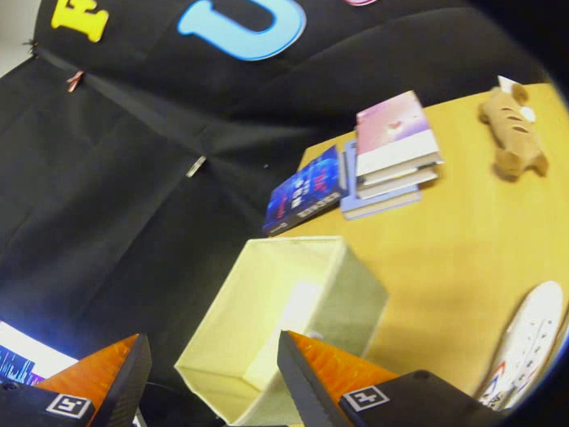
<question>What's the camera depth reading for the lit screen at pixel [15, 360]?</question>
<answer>35.2 cm</answer>
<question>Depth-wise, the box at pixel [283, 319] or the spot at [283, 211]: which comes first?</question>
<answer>The box at pixel [283, 319]</answer>
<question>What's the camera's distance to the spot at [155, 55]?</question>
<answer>72.5 cm</answer>
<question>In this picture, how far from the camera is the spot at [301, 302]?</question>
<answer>46.9 cm</answer>
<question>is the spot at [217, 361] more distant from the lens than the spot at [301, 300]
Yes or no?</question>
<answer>No</answer>
